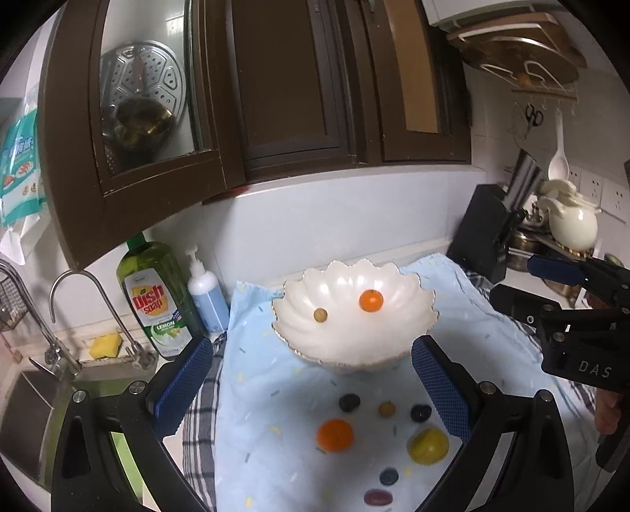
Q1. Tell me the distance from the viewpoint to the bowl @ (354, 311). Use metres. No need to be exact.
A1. About 0.47 m.

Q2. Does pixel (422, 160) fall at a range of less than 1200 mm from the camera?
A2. Yep.

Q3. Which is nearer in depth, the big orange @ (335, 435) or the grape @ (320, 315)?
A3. The big orange.

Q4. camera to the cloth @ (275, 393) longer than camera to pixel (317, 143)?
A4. Nope.

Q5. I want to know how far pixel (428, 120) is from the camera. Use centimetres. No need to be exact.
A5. About 52 cm.

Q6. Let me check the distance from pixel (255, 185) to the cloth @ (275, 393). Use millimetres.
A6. About 380 mm.

